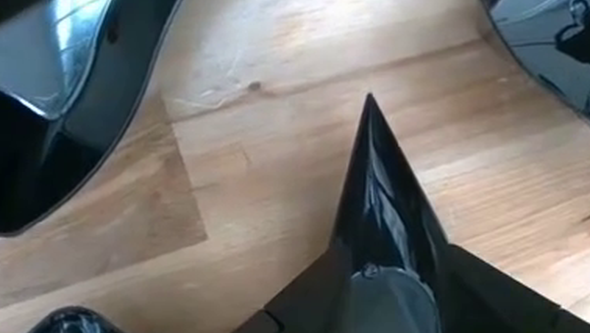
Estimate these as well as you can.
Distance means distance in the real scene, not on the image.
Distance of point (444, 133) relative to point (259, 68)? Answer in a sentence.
distance from point (259, 68) to point (444, 133) is roughly 6 cm
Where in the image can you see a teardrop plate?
(380, 241)
